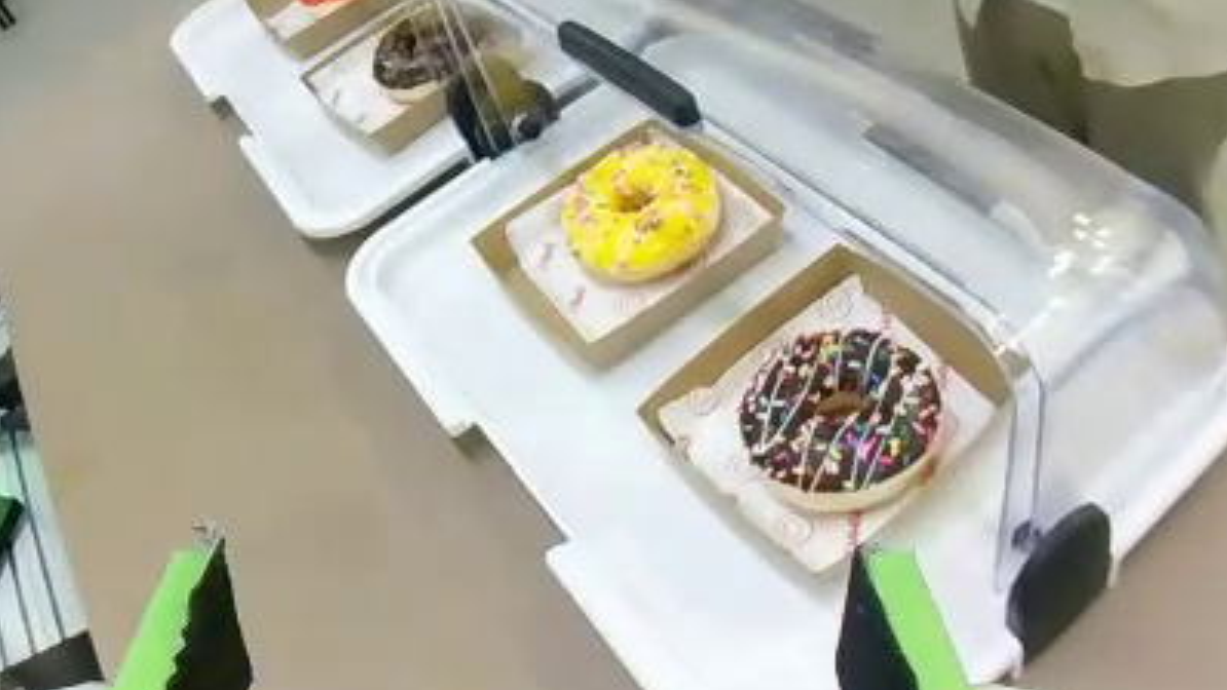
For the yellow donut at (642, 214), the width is 4 in.
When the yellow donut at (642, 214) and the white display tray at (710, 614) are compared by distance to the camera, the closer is the white display tray.
